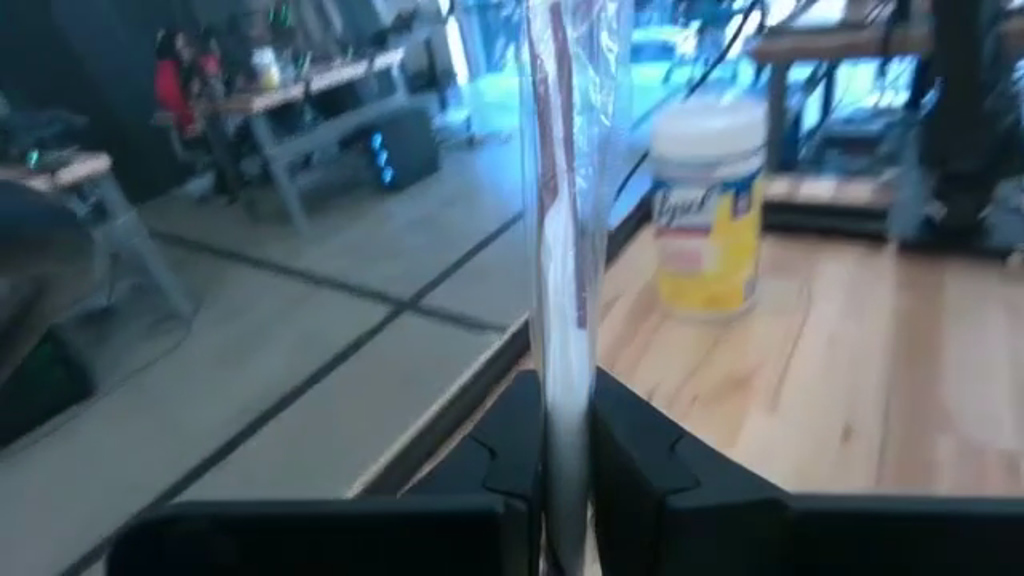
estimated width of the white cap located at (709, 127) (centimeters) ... 9.8
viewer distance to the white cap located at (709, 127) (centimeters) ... 45.3
